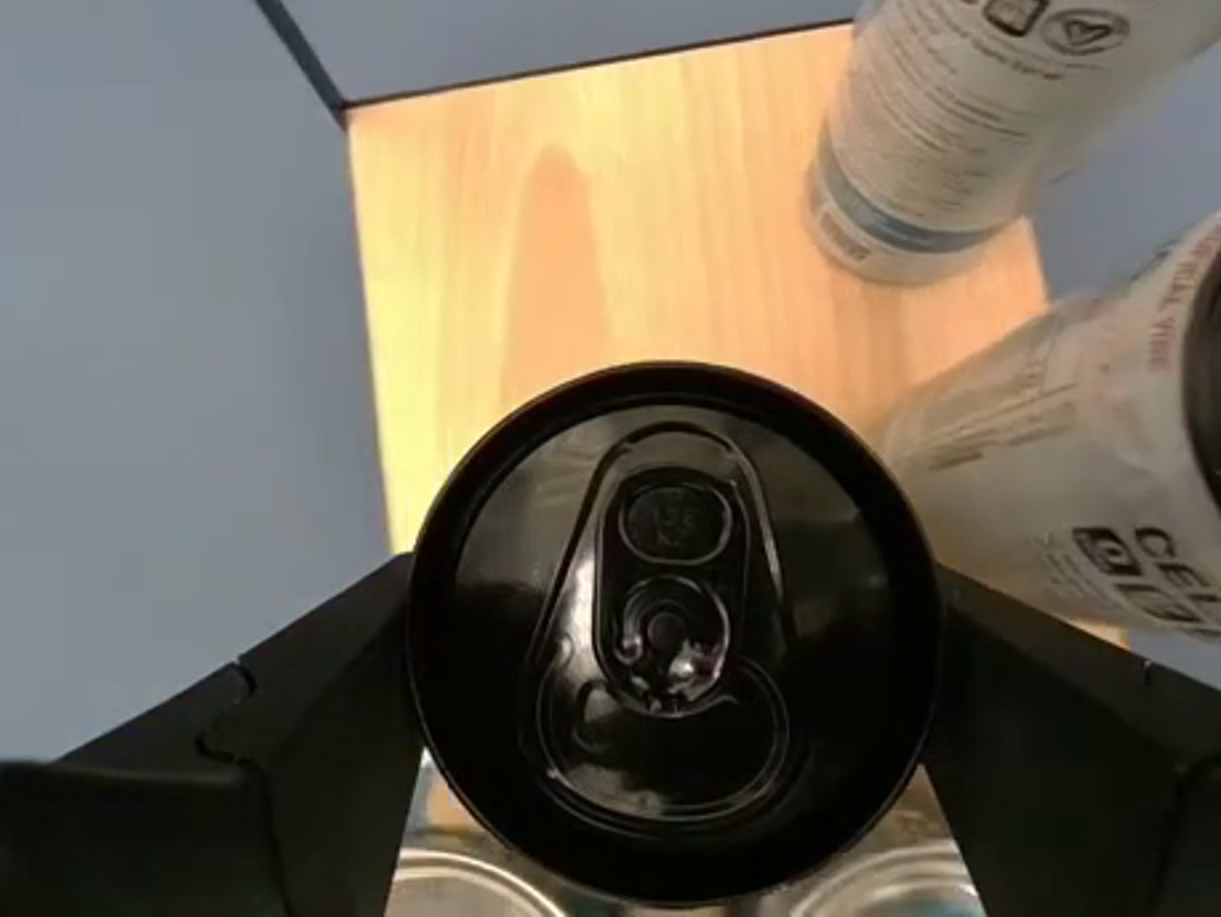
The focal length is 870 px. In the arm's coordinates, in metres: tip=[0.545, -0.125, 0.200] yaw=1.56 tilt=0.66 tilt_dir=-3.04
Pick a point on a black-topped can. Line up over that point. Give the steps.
Black-topped can: at (662, 627)
Going straight down, the gripper lands at: (663, 593)
Error right in the picture ≈ 0.000 m
Error up in the picture ≈ -0.006 m
Picture right, in the arm's axes = (cos(yaw), sin(yaw)) = (cos(1.56), sin(1.56)) = (0.011, 1.000)
Picture up, in the arm's axes = (-sin(yaw), cos(yaw)) = (-1.000, 0.011)
Move = error right × picture right + error up × picture up = 0.000 × (0.011, 1.000) + (-0.006) × (-1.000, 0.011) = (0.006, 0.000) m
Target = tip + move = (0.545, -0.125) + (0.006, 0.000) = (0.551, -0.125) m
Length of the move = √(0.006² + 0.000²) = 0.006 m
Lined up to begin with (within 0.02 m)? 0.006 < 0.02, so yes
